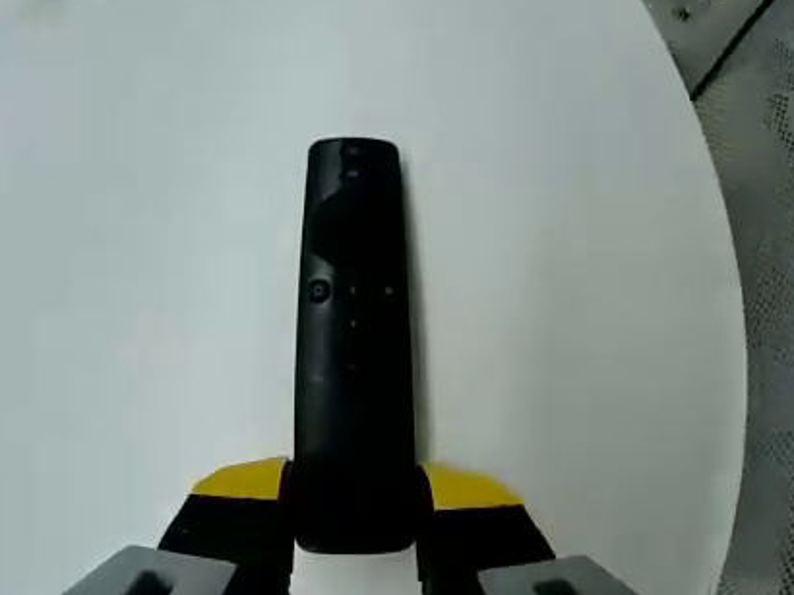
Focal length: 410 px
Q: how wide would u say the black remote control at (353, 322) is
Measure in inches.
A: ~1.4 in
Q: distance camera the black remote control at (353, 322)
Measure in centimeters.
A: ~12.3 cm
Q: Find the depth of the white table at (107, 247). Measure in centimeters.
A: ~17.5 cm
